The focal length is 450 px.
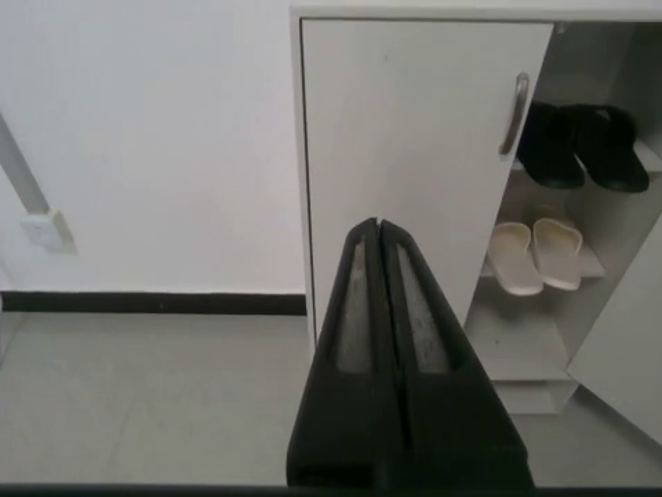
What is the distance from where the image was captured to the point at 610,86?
641 mm

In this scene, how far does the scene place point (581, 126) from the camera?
0.557 meters

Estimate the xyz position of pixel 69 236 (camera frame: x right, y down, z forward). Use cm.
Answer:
(-47.7, -2.1, 83.7)

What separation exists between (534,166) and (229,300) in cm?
63.3

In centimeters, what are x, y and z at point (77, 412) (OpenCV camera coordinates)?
(-44.8, 28.9, 80.7)

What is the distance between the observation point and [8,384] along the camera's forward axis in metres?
0.852

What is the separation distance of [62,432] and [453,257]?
71.8 centimetres

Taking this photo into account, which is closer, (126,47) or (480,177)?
(480,177)

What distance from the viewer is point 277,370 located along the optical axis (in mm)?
857

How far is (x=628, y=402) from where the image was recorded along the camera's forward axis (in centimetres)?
64.9

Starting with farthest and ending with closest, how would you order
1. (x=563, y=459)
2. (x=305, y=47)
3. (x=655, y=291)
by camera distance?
(x=563, y=459), (x=655, y=291), (x=305, y=47)

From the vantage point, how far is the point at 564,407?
2.644ft

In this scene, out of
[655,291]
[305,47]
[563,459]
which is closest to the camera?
[305,47]

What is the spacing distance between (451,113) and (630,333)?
422mm

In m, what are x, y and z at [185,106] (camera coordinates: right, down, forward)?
(-0.214, -0.208, 0.674)

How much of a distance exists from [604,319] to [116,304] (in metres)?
0.879

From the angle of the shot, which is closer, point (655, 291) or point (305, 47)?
point (305, 47)

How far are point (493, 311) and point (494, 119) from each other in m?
0.478

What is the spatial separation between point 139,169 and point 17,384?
1.578 feet

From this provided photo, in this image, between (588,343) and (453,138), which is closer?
(453,138)

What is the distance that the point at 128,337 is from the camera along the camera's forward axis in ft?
2.998

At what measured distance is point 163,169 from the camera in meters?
0.742

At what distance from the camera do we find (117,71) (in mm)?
645
